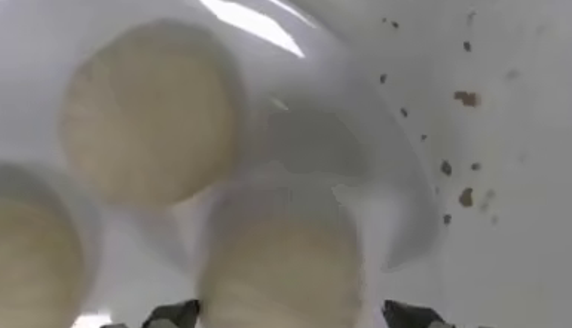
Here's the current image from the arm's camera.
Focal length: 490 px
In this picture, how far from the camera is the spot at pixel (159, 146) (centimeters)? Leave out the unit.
22.9

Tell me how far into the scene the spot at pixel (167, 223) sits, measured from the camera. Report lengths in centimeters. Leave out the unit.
23.7

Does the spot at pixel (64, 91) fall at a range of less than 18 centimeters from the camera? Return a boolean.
false

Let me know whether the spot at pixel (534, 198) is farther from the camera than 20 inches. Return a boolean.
false

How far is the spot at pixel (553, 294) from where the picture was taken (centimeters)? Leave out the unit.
27.0

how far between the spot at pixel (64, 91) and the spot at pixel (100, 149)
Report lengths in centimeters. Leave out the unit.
3.3

